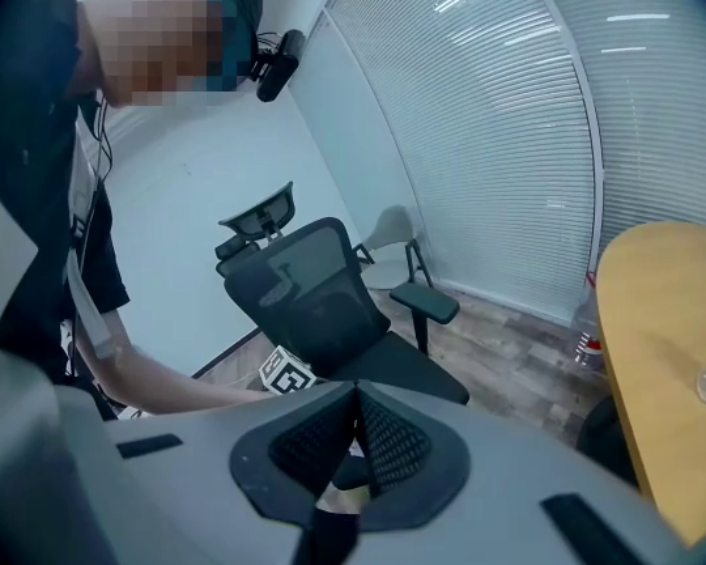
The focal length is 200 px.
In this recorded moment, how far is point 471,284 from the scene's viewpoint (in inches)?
54.68

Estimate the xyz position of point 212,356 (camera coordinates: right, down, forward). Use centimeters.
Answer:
(-178.5, 92.6, 214.6)

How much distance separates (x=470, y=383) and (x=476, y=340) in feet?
0.998

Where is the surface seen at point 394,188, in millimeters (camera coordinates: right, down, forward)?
(335, -774, 1531)

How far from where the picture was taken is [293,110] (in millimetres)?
1923

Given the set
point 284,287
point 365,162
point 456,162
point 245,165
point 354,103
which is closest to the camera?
point 284,287

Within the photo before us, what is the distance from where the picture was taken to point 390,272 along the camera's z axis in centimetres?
137.7

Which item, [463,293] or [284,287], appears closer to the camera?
[284,287]

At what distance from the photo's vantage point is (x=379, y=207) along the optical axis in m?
1.848

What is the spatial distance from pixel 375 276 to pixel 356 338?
65.9cm

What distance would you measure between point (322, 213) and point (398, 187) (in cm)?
114.6

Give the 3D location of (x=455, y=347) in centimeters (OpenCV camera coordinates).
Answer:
(64.5, 41.0, 112.7)

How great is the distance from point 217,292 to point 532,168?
2.846 meters

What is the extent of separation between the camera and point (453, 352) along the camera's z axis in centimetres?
110.7

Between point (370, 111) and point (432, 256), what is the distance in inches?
49.27

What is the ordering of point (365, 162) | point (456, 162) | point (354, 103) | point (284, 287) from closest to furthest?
point (284, 287)
point (456, 162)
point (354, 103)
point (365, 162)

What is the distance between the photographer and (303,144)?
81.99 inches

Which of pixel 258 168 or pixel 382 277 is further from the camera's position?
pixel 258 168

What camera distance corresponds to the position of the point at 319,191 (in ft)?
7.517

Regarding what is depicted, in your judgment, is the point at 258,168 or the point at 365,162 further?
the point at 258,168

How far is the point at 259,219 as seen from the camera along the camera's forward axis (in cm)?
79.6

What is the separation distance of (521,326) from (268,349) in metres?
2.230

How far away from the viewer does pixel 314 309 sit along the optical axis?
0.800 metres
